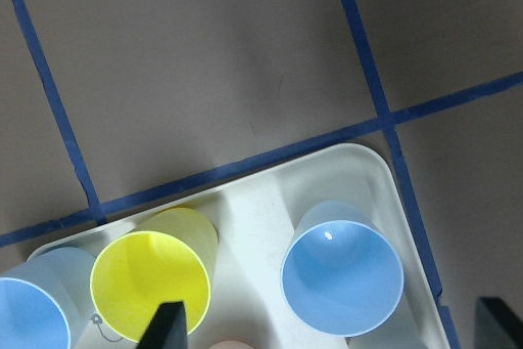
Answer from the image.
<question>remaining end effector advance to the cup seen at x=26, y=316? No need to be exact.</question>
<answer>Approx. 0.15 meters.</answer>
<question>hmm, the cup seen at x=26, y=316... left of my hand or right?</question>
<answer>Left.</answer>
